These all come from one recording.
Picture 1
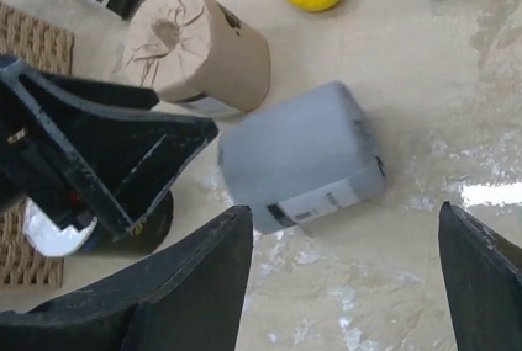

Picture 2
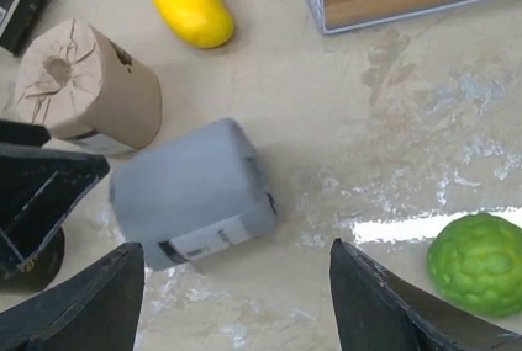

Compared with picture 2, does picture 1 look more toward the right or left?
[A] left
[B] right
A
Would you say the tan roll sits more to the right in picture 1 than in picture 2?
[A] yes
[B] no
A
